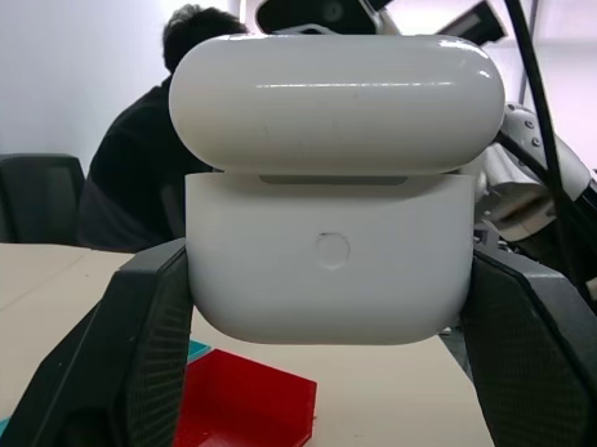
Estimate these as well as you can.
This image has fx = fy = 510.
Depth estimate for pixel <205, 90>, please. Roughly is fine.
0.08 metres.

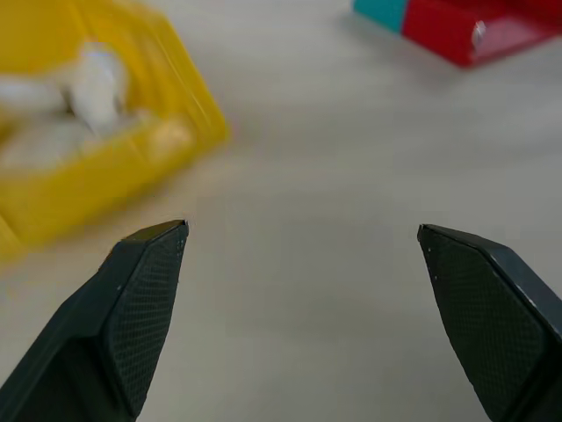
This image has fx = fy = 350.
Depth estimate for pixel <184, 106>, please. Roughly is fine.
0.18 metres.

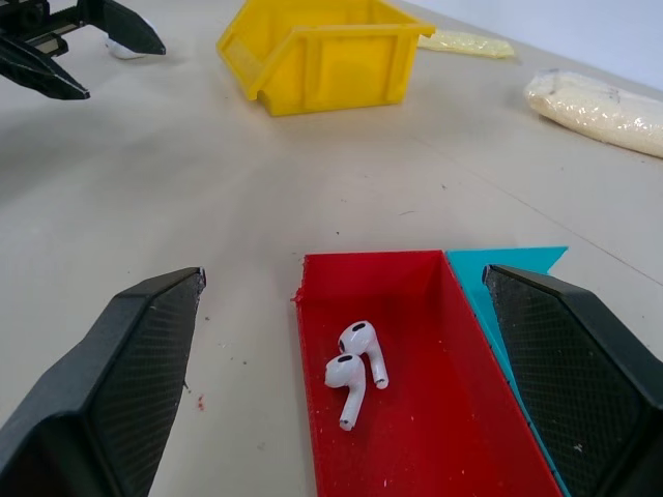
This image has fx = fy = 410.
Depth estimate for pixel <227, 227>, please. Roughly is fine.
0.27 metres.

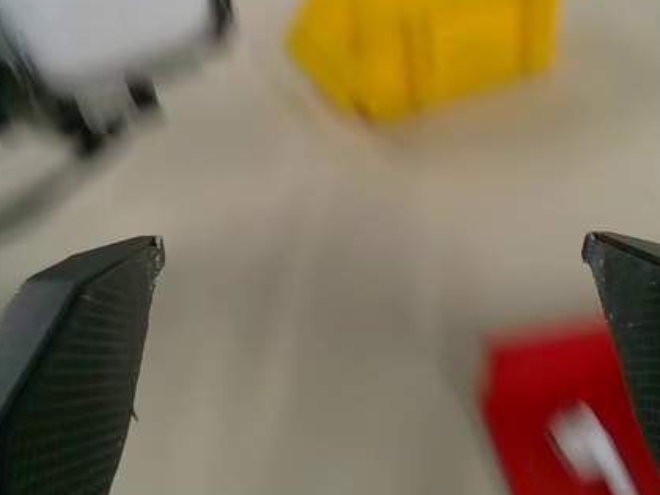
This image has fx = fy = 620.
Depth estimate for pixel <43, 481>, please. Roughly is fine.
0.06 metres.

